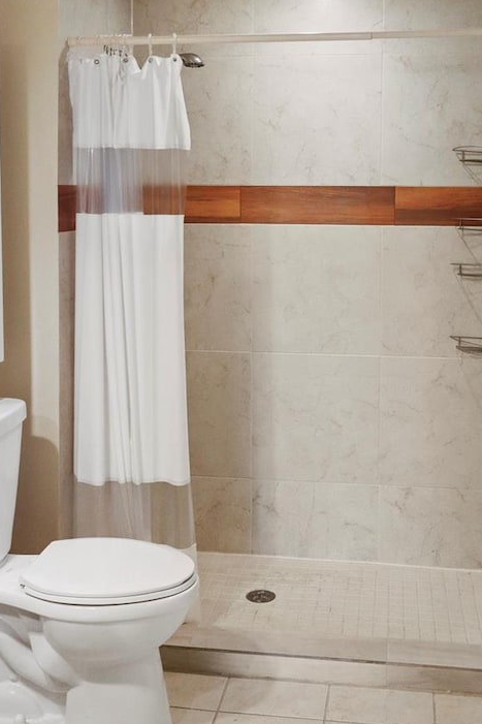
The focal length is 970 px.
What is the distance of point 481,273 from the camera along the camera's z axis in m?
3.62

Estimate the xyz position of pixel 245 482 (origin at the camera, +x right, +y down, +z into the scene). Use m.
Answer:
(0.02, 0.49, 3.93)

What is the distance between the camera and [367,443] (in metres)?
3.81

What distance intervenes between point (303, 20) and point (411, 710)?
97.0 inches

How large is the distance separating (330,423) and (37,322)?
1283 mm

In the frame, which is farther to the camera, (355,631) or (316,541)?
(316,541)

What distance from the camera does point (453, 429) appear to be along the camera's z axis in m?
3.73

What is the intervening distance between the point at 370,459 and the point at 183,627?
3.44ft

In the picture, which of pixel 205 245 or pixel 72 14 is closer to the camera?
pixel 72 14

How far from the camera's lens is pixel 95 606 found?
2542 mm

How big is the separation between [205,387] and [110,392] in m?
0.81

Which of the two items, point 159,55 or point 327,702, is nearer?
point 327,702

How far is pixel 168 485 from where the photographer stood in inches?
127

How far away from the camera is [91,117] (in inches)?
120

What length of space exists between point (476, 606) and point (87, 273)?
71.1 inches

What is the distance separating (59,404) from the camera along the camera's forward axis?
3163mm

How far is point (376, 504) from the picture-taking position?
385 cm

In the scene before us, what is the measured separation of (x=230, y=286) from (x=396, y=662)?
157 centimetres

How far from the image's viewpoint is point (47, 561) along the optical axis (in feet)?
9.04

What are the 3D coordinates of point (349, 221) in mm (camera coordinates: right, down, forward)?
(414, -536, 3685)

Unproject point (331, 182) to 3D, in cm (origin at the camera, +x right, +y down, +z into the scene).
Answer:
(35, -69, 368)
